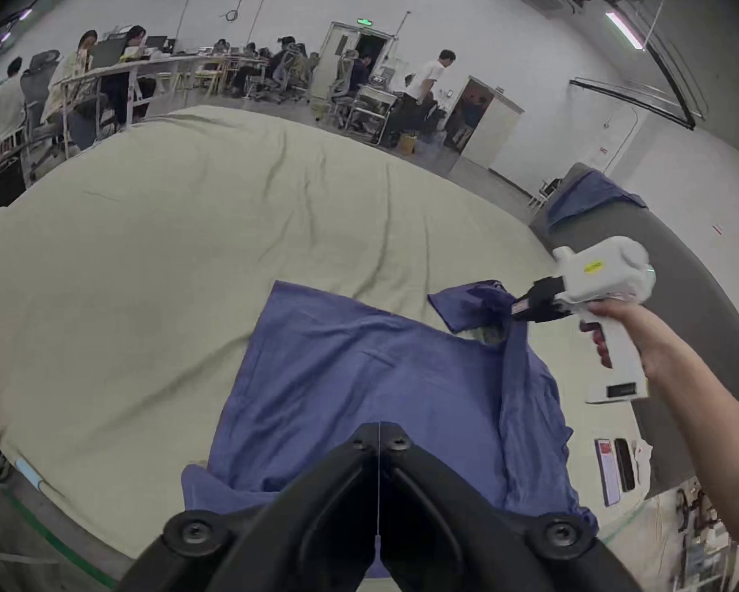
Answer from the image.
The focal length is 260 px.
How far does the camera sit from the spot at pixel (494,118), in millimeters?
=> 5393 millimeters.
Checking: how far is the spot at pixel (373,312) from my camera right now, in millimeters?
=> 404 millimeters.
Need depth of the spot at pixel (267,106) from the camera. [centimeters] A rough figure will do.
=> 334 centimeters.
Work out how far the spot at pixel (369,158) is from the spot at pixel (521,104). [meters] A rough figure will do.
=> 7.14 meters.
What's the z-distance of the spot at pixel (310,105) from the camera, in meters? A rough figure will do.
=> 4.18 meters.
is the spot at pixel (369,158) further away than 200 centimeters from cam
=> No.
